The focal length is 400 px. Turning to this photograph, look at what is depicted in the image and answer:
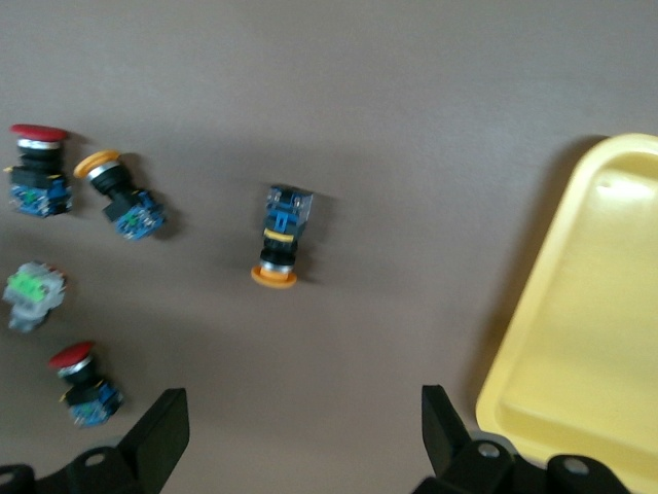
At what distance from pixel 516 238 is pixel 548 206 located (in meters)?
0.03

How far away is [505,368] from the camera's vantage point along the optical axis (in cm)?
31.8

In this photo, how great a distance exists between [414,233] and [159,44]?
0.866 ft

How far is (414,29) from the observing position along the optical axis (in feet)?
0.98

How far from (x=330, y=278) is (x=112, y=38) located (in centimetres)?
27.5

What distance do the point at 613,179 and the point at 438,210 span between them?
0.13 m

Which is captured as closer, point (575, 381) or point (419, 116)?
point (419, 116)

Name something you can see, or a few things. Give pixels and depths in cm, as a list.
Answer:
- yellow-capped button (280, 247): 31.9 cm
- yellow tray (586, 340): 33.0 cm

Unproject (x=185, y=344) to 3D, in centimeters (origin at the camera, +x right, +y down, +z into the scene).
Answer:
(-14.3, 9.4, 38.9)

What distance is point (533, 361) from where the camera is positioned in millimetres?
340

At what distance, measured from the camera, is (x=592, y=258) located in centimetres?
31.4

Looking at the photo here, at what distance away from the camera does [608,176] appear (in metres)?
0.30

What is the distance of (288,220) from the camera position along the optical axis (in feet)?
1.02

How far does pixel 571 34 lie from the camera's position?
0.28 metres

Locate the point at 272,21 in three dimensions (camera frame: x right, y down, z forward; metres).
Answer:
(-0.046, -0.179, 0.312)

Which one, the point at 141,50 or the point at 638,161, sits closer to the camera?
the point at 638,161

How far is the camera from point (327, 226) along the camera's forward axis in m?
0.34

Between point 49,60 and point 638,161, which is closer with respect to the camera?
point 638,161
